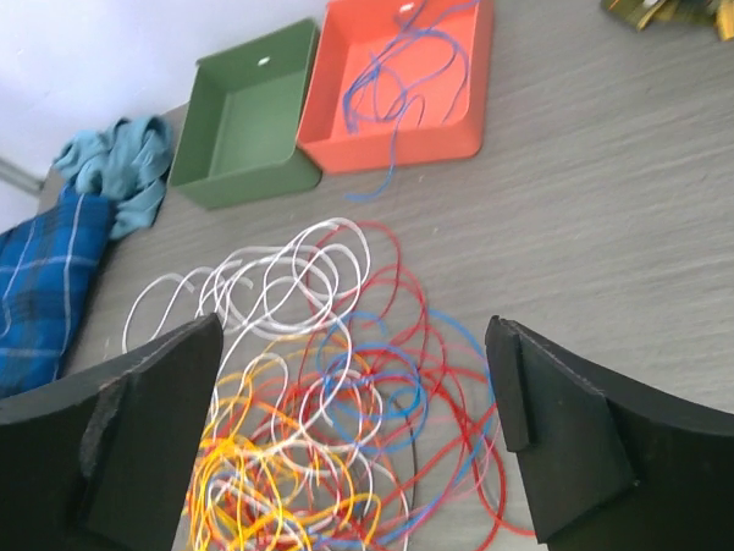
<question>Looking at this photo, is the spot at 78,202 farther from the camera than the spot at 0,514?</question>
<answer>yes</answer>
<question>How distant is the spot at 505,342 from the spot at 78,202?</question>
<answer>65.4 cm</answer>
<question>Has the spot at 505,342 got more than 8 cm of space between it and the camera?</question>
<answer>yes</answer>
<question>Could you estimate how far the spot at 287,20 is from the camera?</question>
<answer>60.7 cm</answer>
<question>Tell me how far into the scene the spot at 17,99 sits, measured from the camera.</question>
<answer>70.4 cm</answer>
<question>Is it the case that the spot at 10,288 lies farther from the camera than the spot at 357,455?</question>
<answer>yes</answer>
